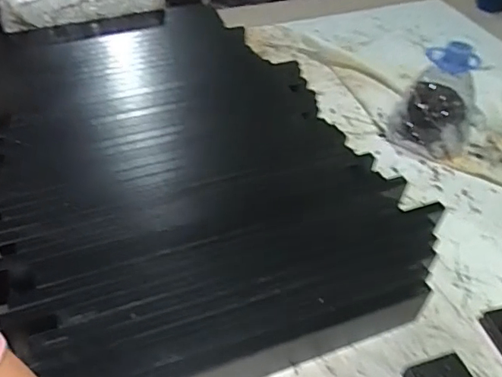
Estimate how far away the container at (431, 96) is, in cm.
61.3
